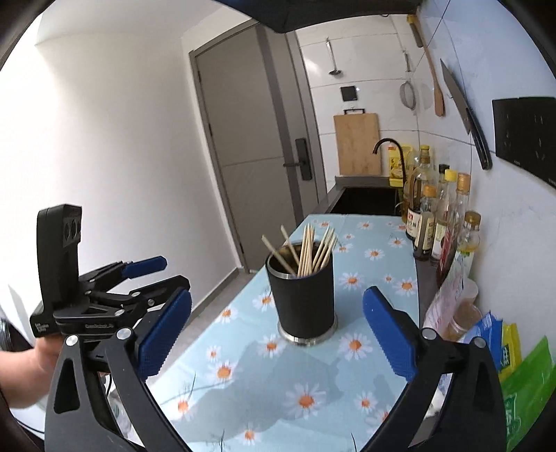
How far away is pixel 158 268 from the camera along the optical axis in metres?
0.236

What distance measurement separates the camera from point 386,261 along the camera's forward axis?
1.669ft

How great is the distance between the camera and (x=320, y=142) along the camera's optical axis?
1.196m

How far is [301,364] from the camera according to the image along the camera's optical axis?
0.312 meters

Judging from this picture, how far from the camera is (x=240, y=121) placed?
138.0 cm

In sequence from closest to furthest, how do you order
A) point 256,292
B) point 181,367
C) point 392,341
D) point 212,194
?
point 392,341 < point 181,367 < point 256,292 < point 212,194

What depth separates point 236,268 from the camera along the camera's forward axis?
2.089 m

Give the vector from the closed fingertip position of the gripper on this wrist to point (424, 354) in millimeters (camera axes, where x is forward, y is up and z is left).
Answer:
(-75, -9, -53)

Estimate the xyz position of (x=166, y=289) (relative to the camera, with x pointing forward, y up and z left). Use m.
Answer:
(0.152, -0.047, 0.088)

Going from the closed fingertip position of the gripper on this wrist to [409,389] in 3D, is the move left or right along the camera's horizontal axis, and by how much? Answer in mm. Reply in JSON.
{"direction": "right", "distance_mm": 40}

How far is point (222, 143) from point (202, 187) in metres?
0.398

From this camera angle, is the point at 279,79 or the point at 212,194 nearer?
the point at 279,79

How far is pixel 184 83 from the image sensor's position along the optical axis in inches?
51.46

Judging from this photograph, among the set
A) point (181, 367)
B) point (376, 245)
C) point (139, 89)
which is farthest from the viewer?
point (139, 89)

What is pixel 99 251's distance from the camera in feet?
3.116

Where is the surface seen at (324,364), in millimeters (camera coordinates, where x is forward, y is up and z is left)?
(302, -224, -82)

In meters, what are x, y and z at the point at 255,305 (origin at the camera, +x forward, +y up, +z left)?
(0.472, -0.172, 0.047)

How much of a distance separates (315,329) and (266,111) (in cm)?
134.3

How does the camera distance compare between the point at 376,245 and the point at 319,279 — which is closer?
the point at 319,279

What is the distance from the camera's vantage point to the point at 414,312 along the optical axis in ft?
1.113

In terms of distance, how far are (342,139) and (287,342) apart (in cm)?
109.9

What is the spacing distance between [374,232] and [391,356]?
0.651 meters

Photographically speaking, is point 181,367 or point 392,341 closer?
point 392,341

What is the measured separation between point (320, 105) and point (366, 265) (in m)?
0.993

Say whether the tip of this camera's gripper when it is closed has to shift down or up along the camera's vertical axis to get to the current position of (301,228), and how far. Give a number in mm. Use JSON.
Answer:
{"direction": "up", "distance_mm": 47}

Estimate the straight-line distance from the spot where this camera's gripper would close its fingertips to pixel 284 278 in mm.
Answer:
165

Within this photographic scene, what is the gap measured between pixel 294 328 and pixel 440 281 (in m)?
0.342
